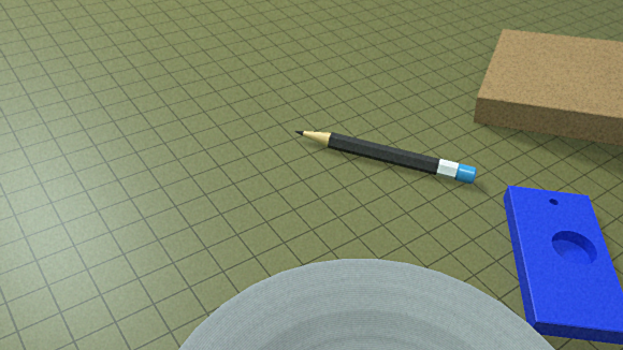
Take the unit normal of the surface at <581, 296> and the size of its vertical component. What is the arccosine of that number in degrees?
about 0 degrees
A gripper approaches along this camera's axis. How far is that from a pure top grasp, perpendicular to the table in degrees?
about 49 degrees
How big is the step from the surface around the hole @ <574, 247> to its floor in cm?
about 0.7 centimeters
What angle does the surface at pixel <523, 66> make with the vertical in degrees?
about 81 degrees
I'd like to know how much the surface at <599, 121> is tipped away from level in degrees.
about 90 degrees
